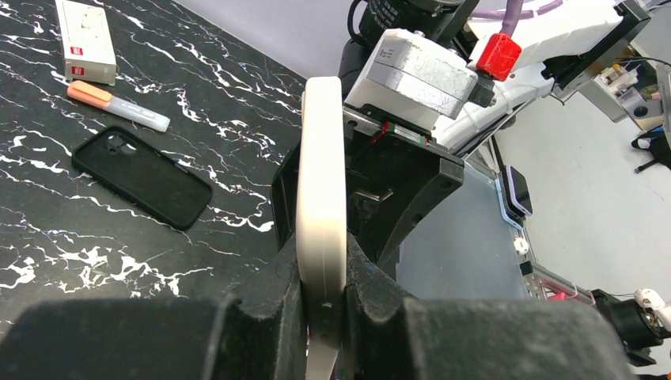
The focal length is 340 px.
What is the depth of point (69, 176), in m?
0.371
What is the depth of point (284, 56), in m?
0.706
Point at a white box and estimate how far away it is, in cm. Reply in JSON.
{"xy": [85, 32], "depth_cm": 44.1}
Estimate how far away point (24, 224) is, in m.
0.328
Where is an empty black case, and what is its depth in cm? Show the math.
Position in the image: (142, 176)
Endpoints: (87, 140), (202, 212)
Size in pixels = sqrt((202 - 87)^2 + (212 - 140)^2) = 136 px
Actual size: about 15.5 cm
Distance from the camera = focal length * actual size / size in pixels = 340 * 15.5 / 136 = 38.8 cm
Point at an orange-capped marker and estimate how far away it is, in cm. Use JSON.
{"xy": [119, 105], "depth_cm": 43.4}
